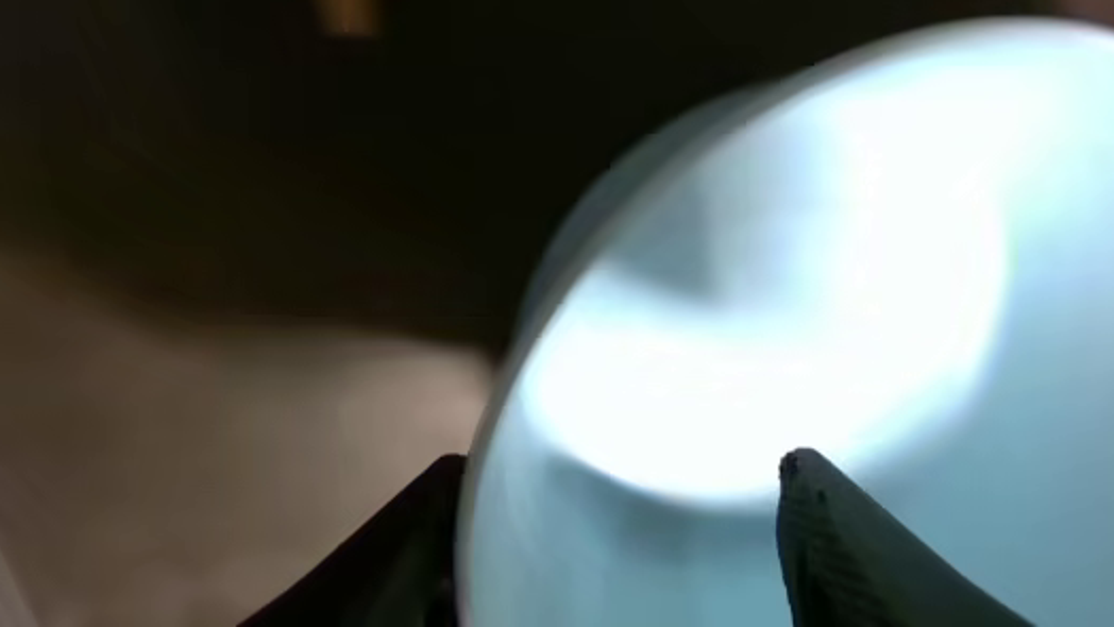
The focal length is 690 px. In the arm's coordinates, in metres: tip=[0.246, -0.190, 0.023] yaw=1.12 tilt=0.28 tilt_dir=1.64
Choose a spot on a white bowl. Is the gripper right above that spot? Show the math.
White bowl: at (923, 268)
Going straight down, the gripper lands at: (571, 389)
Error right in the image ≈ 0.067 m
Error up in the image ≈ 0.018 m
Image right, in the arm's axes = (cos(yaw), sin(yaw)) = (cos(1.12), sin(1.12)) = (0.436, 0.900)
Image up, in the arm's axes = (-sin(yaw), cos(yaw)) = (-0.900, 0.436)
Move = error right × image right + error up × image up = 0.067 × (0.436, 0.900) + 0.018 × (-0.900, 0.436) = (0.013, 0.068) m
Target = tip + move = (0.246, -0.190) + (0.013, 0.068) = (0.259, -0.122) m
Length of the move = √(0.013² + 0.068²) = 0.069 m
Lined up (within 0.02 m)? 0.069 ≥ 0.02, so no
